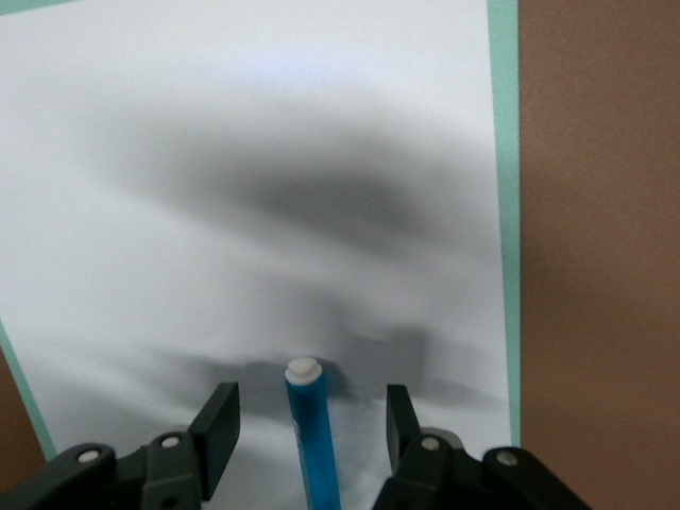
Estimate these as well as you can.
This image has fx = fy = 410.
[request] How far is the blue marker located at (311, 446) to pixel (140, 289)? I need it in m. Round it.
[reply] 0.10
[request] How much more depth does pixel (72, 336) have than pixel (490, 39)? I need it in m. Round it.
[reply] 0.04
[request] Camera distance of pixel (140, 289)? I need it in m. Round it.
[reply] 0.17
[request] Could you estimate how far the blue marker located at (311, 446) is from the camera? I need it in m. Round it.
[reply] 0.17
[request] please estimate depth for pixel (657, 319)
I need it in m. Round it.
[reply] 0.17
[request] I want to know how far pixel (270, 129) is from the camera. I need it in m. Round it.
[reply] 0.15
[request] how far away is pixel (469, 214) from the camera in this shot
I need it in m. Round it.
[reply] 0.16
